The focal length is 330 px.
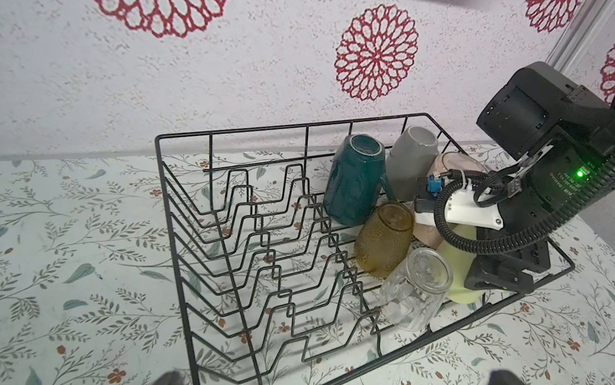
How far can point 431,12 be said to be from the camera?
0.558 meters

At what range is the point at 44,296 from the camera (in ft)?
1.278

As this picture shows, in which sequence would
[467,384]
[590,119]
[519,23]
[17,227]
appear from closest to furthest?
1. [590,119]
2. [467,384]
3. [17,227]
4. [519,23]

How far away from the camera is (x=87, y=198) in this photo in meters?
0.488

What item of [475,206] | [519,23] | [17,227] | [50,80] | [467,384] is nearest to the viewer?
[475,206]

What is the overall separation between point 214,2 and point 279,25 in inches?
3.67

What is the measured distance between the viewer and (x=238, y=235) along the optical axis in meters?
0.467

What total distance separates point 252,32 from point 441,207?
1.233 ft

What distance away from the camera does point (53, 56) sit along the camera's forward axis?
0.469 meters

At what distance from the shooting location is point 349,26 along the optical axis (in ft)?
1.774

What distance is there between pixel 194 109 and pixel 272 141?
138 mm

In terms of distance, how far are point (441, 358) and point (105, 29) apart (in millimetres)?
580

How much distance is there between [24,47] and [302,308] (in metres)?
0.460

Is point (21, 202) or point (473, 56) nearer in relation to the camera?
point (21, 202)

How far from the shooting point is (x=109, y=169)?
1.731 feet

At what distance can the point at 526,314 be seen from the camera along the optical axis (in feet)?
1.422

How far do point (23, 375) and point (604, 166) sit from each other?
1.717ft

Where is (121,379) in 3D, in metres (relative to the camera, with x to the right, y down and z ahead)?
(-0.179, 0.173, 0.339)

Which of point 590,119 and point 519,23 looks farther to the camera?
point 519,23

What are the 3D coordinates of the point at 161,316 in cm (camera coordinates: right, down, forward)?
(-16.1, 13.2, 38.6)

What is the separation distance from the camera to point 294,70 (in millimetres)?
564

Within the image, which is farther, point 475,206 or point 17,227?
point 17,227

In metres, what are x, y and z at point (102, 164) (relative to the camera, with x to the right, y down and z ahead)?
(-0.302, -0.038, 0.534)
